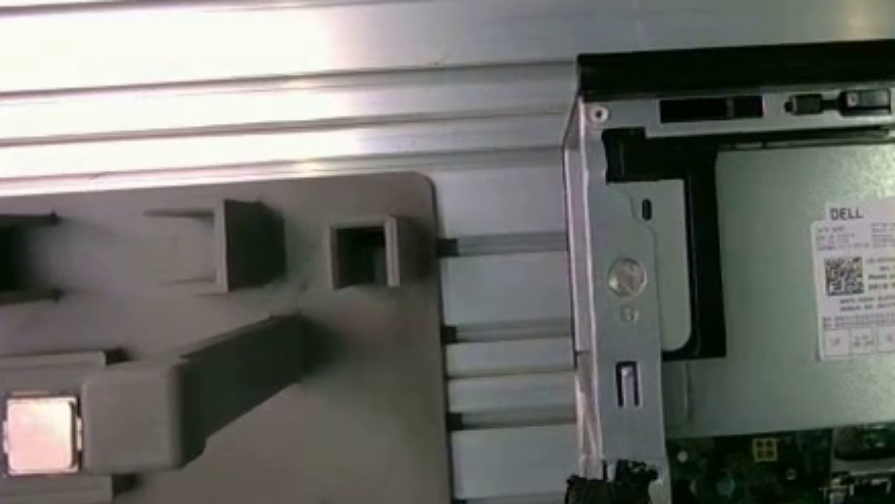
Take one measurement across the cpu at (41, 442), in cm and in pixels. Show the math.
True span ≈ 3.4 cm
Edge pixels: (41, 394), (41, 474)
Span in the image = 474 − 394 = 80 px
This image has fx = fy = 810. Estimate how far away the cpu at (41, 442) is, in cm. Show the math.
Distance from the camera = focal length × true span ÷ span in the image = 810 × 3.4 ÷ 80 = 34.4 cm
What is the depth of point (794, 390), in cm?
21.6
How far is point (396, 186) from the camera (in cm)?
36.9
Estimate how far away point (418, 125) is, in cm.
37.5
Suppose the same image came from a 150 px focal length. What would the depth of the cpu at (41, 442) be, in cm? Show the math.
Distance from the camera = focal length × true span ÷ span in the image = 150 × 3.4 ÷ 80 = 6.4 cm
